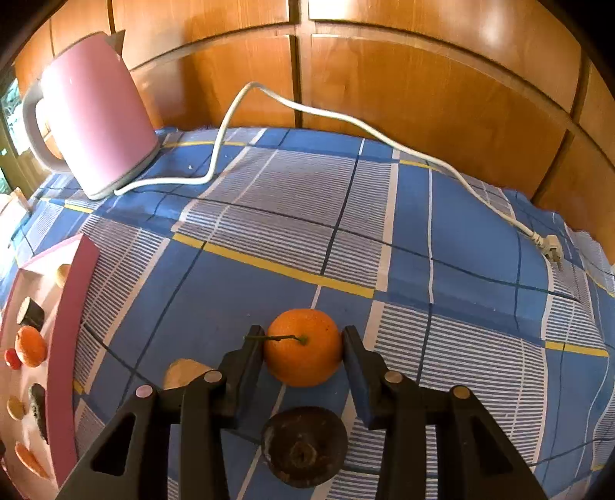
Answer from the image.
Estimate the distance from the camera to the spot at pixel x=242, y=244. Measure in inches. Tell me briefly. Answer: 6.7 inches or so.
In this picture, how far from the camera is the spot at pixel x=381, y=413? Measure in inches. Tell me briefly. Answer: The camera is 2.4 inches from the spot at pixel x=381, y=413.
Which is nearer to the camera, would you say: the spot at pixel x=490, y=386 or the spot at pixel x=254, y=169? Tell me briefly. Answer: The spot at pixel x=490, y=386 is nearer the lens.
which one is more distant the spot at pixel x=161, y=219 or the spot at pixel x=356, y=306
Tell me briefly. Answer: My answer is the spot at pixel x=161, y=219.
Give me the range from the camera to the spot at pixel x=429, y=313. Measure in inches. Tell me briefly. Answer: Around 5.4 inches.
Give the 3D distance separating the spot at pixel x=161, y=219 and the spot at pixel x=242, y=244. Measure in inches. Tell me briefly. Answer: Roughly 3.6 inches.
